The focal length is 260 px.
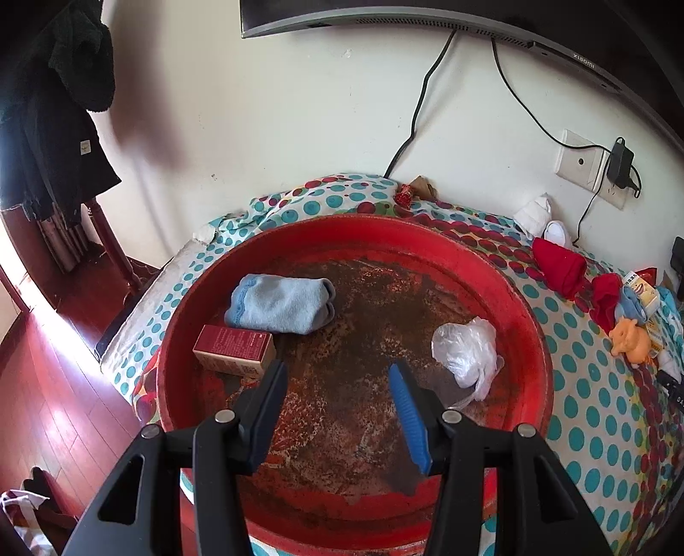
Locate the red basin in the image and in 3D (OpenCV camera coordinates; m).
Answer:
(529, 325), at (0.179, 0.029, 0.197)

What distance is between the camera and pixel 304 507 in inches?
5.28

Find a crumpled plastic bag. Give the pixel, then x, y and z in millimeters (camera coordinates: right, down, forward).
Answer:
(466, 350), at (98, 42, 179)

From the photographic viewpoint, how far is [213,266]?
252 millimetres

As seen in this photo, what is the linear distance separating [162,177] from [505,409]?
3.338ft

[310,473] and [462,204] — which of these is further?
[462,204]

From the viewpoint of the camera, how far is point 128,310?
466 millimetres

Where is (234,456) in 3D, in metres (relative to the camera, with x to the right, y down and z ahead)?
(-0.030, 0.047, 0.061)

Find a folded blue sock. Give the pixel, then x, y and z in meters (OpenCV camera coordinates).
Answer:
(280, 303), at (-0.047, 0.008, 0.214)

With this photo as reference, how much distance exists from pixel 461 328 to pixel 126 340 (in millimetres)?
583

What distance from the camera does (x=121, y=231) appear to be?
1095 millimetres

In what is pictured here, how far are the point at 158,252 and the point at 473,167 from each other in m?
1.283

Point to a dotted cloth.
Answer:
[598, 406]

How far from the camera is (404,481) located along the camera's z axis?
14.6 centimetres

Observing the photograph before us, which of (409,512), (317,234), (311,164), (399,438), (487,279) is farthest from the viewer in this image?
(311,164)

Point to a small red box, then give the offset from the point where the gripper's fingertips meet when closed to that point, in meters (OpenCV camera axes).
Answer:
(233, 356), offset (-0.080, 0.013, 0.058)

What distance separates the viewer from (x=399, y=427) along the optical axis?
17.7 cm

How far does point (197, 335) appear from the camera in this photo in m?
0.224

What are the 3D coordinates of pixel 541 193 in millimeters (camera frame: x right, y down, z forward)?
(363, -179, 336)

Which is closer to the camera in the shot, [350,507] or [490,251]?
[350,507]

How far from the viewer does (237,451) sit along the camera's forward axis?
0.207 ft

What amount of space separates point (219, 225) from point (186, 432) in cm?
65.0
